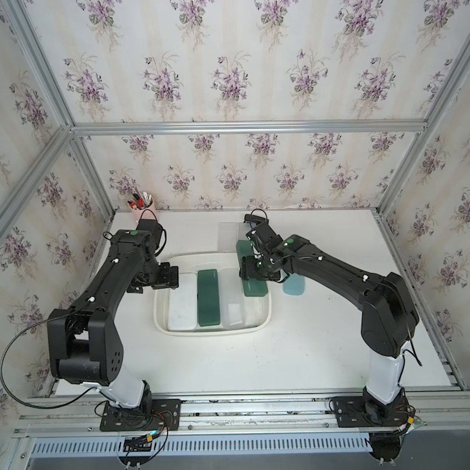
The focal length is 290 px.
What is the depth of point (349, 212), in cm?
126.2
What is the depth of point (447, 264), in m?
0.926
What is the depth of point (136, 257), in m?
0.582
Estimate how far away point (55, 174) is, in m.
0.903
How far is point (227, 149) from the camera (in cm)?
105.9
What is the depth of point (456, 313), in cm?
88.9
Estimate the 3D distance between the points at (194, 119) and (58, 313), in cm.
75.3
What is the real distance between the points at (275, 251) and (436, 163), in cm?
72.1
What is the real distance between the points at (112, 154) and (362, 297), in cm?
96.4
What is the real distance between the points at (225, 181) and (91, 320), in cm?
83.0
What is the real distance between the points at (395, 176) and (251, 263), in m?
0.753
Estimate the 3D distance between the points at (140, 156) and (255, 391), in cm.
88.5
